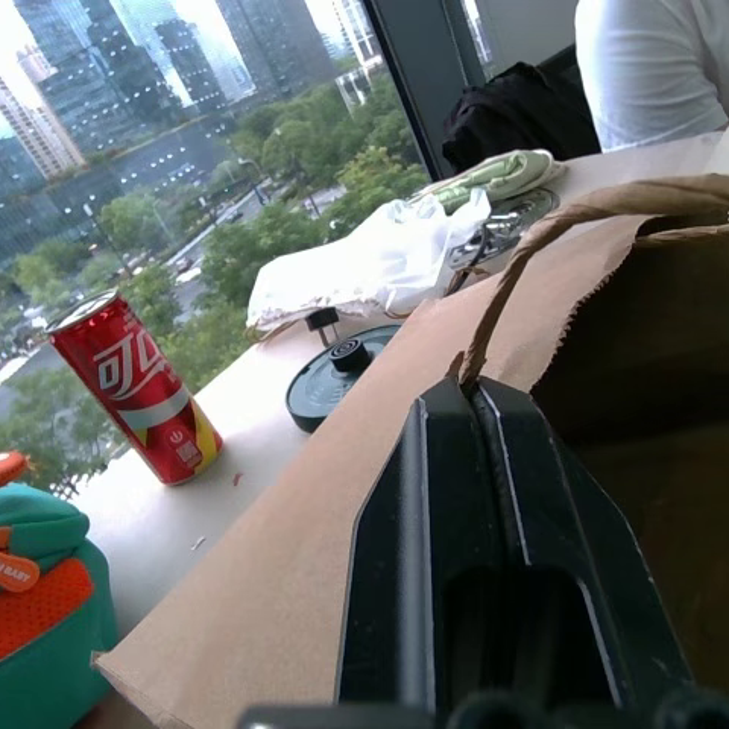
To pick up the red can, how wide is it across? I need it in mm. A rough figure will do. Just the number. 54
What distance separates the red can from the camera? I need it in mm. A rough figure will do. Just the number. 417
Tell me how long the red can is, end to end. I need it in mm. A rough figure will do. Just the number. 150
